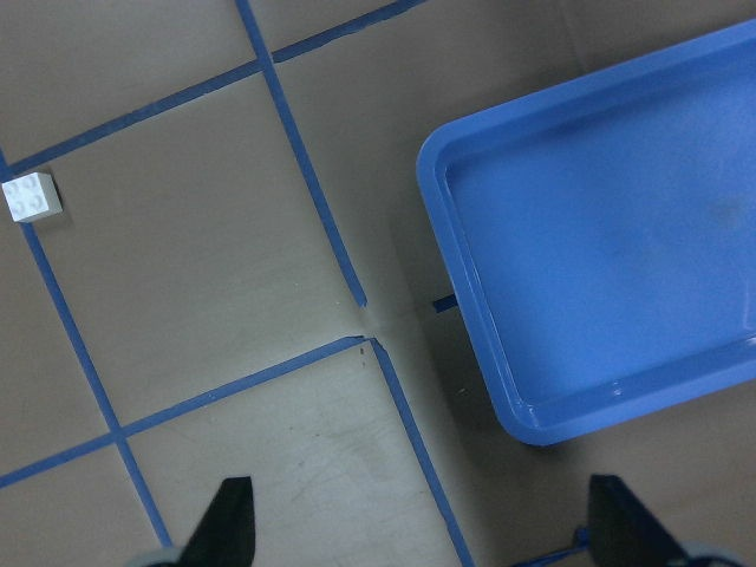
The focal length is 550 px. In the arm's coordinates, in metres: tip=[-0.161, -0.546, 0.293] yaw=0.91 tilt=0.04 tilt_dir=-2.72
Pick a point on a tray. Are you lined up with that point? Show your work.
Tray: at (592, 200)
Going straight down, the gripper lands at: (410, 323)
Offset right in the picture ≈ 0.149 m
Offset up in the picture ≈ 0.100 m
Picture right, in the arm's axes = (cos(yaw), sin(yaw)) = (cos(0.91), sin(0.91)) = (0.614, 0.790)
Picture up, in the arm's axes = (-sin(yaw), cos(yaw)) = (-0.790, 0.614)
Move = offset right * picture right + offset up * picture up = 0.149 * (0.614, 0.790) + 0.100 * (-0.790, 0.614) = (0.012, 0.179) m
New position = tip + move = (-0.161, -0.546) + (0.012, 0.179) = (-0.149, -0.367) m
Distance to move = sqrt(0.012^2 + 0.179^2) = 0.179 m
Lined up (within 0.02 m)? 0.179 >= 0.02, so no
